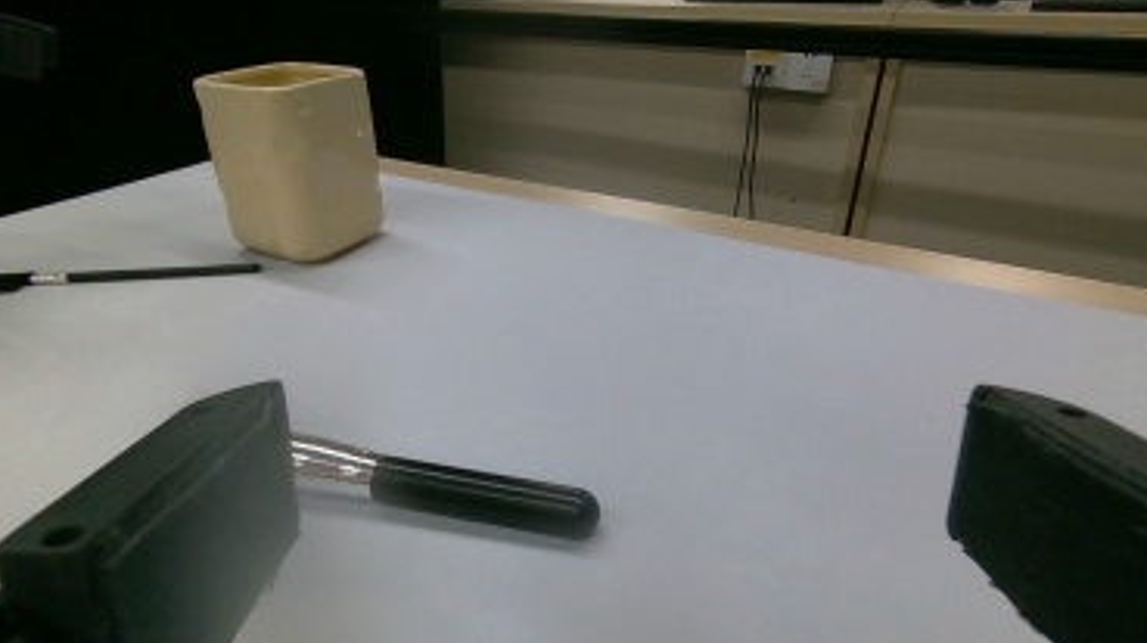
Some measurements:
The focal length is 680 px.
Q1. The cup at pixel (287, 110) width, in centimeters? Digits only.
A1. 9.6

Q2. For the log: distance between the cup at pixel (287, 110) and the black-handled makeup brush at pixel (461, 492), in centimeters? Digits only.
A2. 26.7

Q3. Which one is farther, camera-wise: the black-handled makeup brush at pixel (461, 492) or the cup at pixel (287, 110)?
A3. cup

